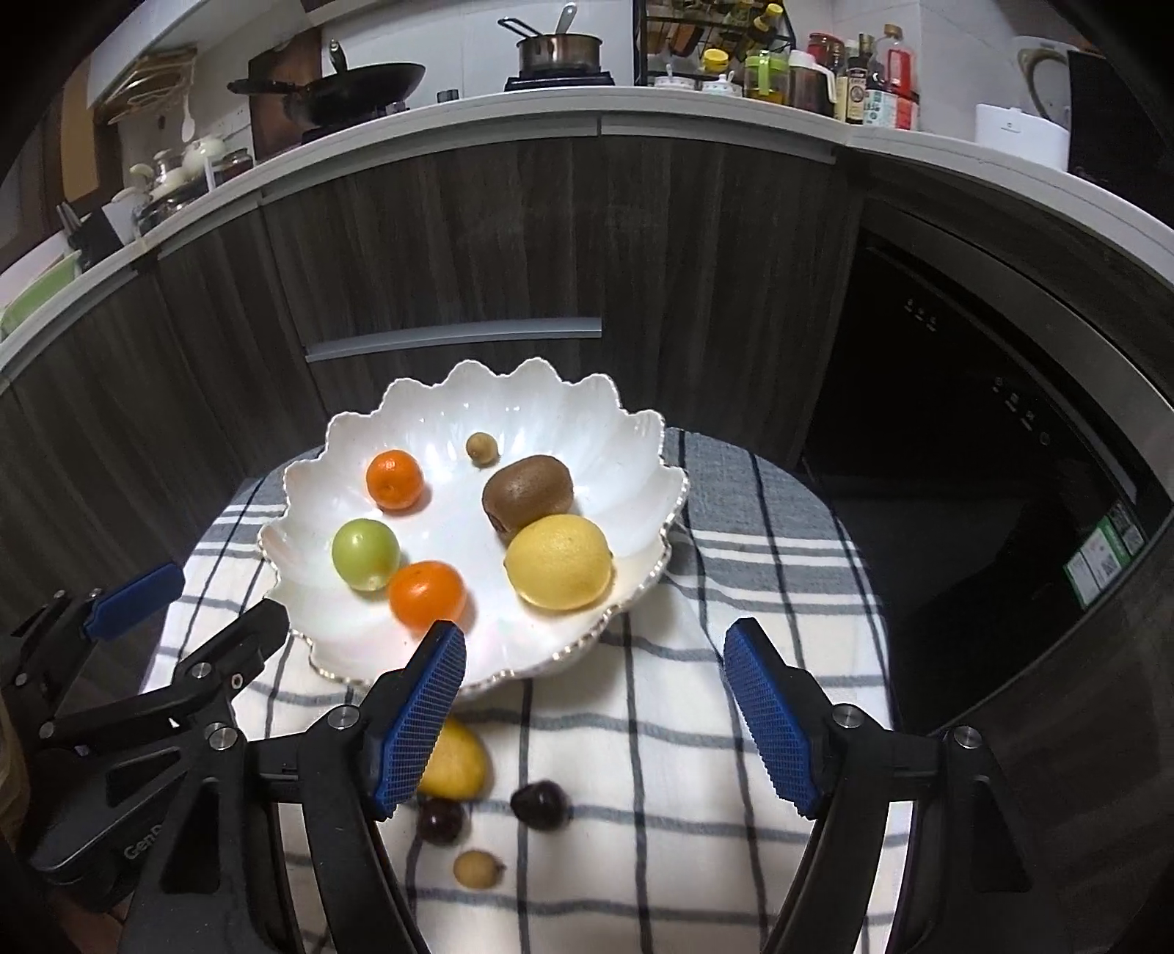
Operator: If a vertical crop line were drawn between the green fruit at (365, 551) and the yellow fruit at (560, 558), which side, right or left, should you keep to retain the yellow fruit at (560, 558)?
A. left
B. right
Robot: B
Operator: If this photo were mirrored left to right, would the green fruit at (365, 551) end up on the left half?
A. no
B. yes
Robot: A
